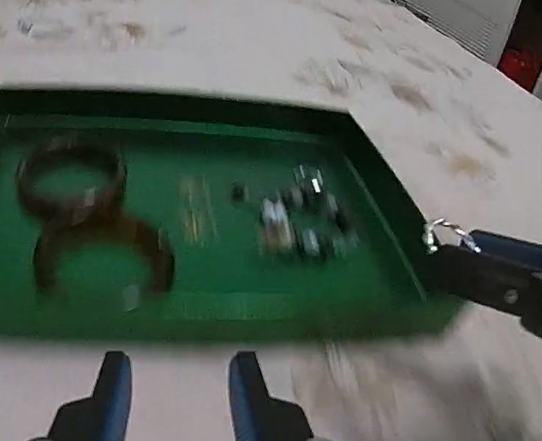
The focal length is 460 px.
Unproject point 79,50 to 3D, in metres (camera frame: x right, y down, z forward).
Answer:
(-0.203, -0.191, 0.446)

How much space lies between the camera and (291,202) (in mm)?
313

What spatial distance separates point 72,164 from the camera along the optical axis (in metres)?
0.291

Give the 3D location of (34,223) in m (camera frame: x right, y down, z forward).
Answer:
(-0.140, 0.001, 0.246)

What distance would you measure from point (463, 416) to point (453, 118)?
1.372 feet

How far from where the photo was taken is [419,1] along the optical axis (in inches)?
70.58

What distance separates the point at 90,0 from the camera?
60.8 centimetres

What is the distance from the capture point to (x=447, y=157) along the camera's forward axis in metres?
0.444

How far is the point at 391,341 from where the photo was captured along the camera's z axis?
248 mm

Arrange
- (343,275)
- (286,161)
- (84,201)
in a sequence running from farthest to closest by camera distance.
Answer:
(286,161), (343,275), (84,201)

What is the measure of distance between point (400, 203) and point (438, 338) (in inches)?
4.11

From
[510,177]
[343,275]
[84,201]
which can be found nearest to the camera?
[84,201]

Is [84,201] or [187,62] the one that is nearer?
[84,201]

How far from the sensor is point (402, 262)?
0.307 m

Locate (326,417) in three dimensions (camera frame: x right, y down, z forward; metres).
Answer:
(0.029, 0.092, 0.203)

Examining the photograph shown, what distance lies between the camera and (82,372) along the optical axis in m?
0.184

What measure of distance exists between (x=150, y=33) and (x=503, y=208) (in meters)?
0.446

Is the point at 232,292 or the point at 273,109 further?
the point at 273,109

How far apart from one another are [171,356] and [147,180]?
0.139 metres

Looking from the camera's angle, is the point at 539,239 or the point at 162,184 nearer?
the point at 162,184

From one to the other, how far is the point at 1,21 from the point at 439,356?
61.7cm

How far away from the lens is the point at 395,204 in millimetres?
327

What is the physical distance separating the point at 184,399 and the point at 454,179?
0.330m
